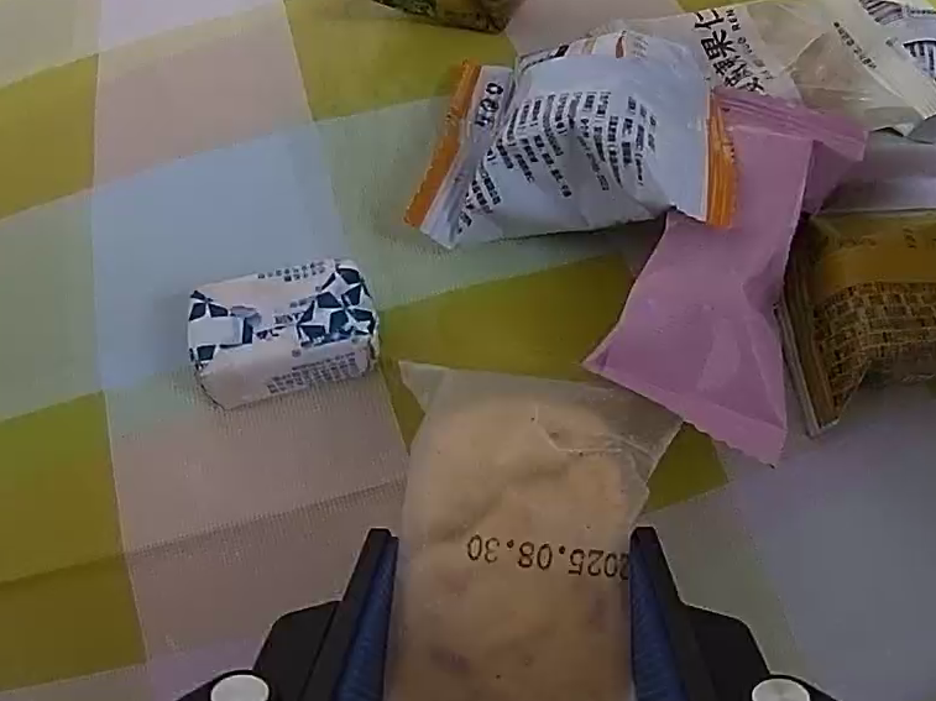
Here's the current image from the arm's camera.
Q1. Would taping a card over the left half of the image leave the pink packet seen at (x=721, y=310) mostly uncovered?
A1. yes

Q2. If the pink packet seen at (x=721, y=310) and the yellow packet seen at (x=894, y=310) traded places in a tray, with the yellow packet seen at (x=894, y=310) moving to where the pink packet seen at (x=721, y=310) is, which way in the image would the yellow packet seen at (x=894, y=310) move, right or left?
A2. left

Q3. Suppose I mirror this picture across its vertical axis. Would the yellow packet seen at (x=894, y=310) then appear on the right or left?
A3. left

Q4. Should a centred tool travel away from or towards the left side of the frame to grab the checked cloth seen at (x=16, y=162)?
A4. towards

Q5. Which side of the frame should the arm head for if it wants to touch the checked cloth seen at (x=16, y=162): left or right?
A5. left

